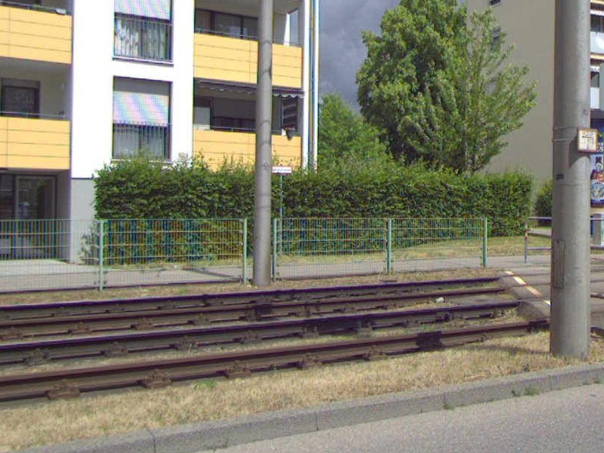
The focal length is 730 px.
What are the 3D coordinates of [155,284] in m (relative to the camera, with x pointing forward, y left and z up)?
(12.52, 2.42, -0.91)

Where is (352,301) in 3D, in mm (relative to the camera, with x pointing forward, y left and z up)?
(11120, -786, -1093)

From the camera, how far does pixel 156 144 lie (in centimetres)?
2132

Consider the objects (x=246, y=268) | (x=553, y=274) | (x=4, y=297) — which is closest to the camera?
(x=553, y=274)

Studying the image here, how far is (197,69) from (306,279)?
1025 cm

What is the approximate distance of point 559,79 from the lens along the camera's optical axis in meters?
6.38

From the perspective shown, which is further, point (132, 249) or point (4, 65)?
point (4, 65)

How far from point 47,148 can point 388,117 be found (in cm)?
3159

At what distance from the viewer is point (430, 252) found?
59.8ft

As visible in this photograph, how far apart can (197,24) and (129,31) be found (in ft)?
11.6

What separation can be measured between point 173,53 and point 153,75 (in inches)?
33.7

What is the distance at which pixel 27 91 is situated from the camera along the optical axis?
71.5 ft

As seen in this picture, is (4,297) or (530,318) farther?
(4,297)

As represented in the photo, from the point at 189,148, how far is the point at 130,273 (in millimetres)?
8552

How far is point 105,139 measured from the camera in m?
20.4

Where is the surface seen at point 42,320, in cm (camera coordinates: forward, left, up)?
(909, 306, -107)

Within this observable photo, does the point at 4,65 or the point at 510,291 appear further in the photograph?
the point at 4,65

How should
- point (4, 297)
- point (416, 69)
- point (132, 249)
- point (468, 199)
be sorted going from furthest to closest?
point (416, 69) → point (468, 199) → point (132, 249) → point (4, 297)

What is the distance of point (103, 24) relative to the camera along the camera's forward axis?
20331 millimetres

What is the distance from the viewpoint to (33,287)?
11.9m

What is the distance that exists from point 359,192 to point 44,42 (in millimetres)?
9199

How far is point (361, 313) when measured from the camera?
944 centimetres

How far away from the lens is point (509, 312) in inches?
383
